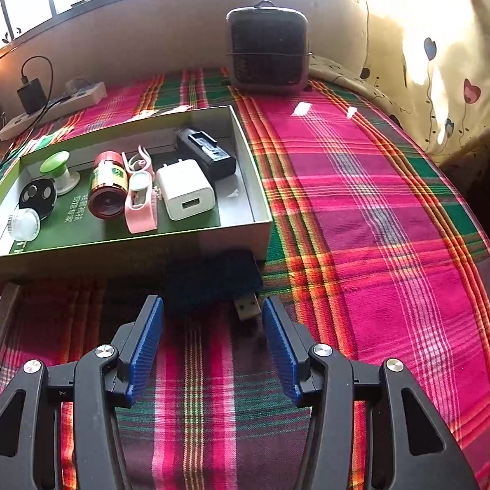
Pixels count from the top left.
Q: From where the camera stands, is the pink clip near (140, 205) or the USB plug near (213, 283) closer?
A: From the camera's viewpoint, the closer of the pink clip near (140, 205) and the USB plug near (213, 283) is the USB plug.
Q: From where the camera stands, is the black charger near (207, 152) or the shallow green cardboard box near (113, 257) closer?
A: From the camera's viewpoint, the closer of the black charger near (207, 152) and the shallow green cardboard box near (113, 257) is the shallow green cardboard box.
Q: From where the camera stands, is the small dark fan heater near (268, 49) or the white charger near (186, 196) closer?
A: From the camera's viewpoint, the closer of the small dark fan heater near (268, 49) and the white charger near (186, 196) is the white charger.
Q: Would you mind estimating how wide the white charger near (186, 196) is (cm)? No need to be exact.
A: Width-wise, the white charger near (186, 196) comes in at 3 cm.
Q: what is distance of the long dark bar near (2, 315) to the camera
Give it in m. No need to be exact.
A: The estimated depth of the long dark bar near (2, 315) from the camera is 0.13 m.
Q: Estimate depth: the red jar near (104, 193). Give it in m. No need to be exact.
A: The red jar near (104, 193) sits 0.17 m from the camera.
